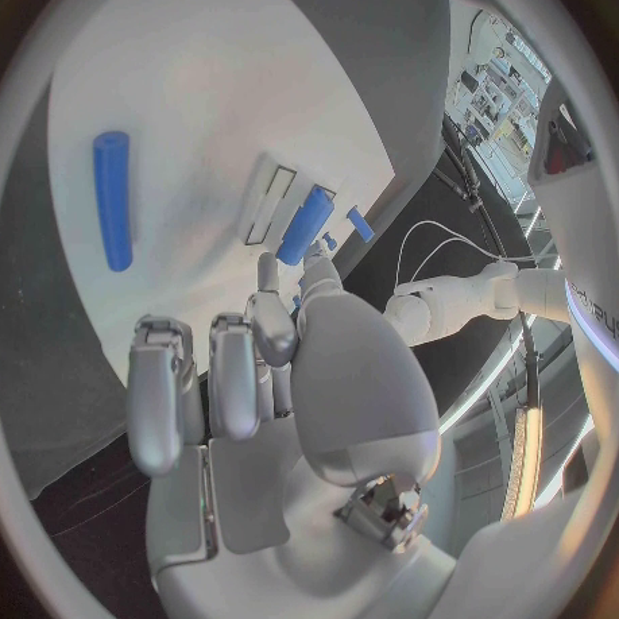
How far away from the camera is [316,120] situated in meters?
0.098

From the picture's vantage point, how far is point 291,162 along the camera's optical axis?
11.4 cm

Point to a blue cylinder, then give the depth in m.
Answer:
(308, 224), 0.142 m

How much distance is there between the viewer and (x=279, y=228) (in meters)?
0.141

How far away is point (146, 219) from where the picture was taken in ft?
0.216

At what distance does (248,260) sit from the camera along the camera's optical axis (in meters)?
0.168

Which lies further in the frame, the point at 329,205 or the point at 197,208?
the point at 329,205

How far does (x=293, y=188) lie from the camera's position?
4.62 inches

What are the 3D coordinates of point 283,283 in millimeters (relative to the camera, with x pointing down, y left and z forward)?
(-31, 39, 275)

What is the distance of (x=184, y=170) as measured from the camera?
0.217 feet

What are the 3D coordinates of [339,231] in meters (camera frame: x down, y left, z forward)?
(-0.100, -0.048, 0.279)

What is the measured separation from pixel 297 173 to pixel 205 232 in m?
0.070

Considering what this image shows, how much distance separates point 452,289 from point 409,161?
24.3cm

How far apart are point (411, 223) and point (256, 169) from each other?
26.74 inches

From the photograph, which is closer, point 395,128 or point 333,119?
point 333,119

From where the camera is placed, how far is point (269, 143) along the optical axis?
9.0 centimetres

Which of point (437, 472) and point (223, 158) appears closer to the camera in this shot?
point (223, 158)

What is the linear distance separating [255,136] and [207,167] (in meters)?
0.030
